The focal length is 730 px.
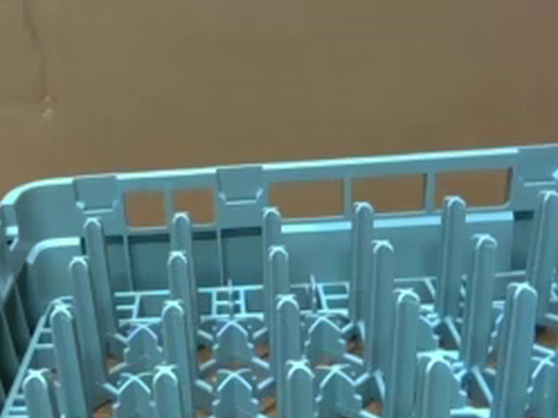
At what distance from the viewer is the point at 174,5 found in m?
0.555

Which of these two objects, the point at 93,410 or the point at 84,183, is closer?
the point at 93,410

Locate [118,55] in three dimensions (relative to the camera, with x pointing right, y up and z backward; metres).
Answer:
(-0.126, 0.120, -0.564)

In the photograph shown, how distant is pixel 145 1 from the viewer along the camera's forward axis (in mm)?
551

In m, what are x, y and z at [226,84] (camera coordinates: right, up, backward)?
(-0.044, 0.097, -0.581)

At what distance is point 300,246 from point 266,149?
5.72 inches

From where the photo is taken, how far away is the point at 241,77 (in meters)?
0.580

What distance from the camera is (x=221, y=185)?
0.475m

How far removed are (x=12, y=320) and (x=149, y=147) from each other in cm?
22.0

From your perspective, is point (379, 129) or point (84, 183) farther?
point (379, 129)

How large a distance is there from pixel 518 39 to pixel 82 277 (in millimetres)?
376

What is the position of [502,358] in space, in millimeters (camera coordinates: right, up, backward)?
(102, -70, -357)

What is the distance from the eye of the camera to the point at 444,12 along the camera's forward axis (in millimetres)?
575

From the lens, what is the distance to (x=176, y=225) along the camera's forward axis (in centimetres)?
45.4

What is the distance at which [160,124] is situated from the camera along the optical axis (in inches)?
23.18

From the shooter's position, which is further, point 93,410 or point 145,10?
point 145,10

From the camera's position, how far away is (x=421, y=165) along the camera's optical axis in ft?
1.535

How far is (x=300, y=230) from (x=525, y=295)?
0.542 ft

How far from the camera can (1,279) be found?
401 millimetres

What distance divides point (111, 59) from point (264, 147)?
141 millimetres

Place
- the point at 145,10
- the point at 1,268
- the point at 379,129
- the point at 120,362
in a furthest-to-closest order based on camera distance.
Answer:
the point at 379,129, the point at 145,10, the point at 120,362, the point at 1,268

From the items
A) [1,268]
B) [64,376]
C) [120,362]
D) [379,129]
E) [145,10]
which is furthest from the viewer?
[379,129]

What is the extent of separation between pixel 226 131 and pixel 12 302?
0.243 m
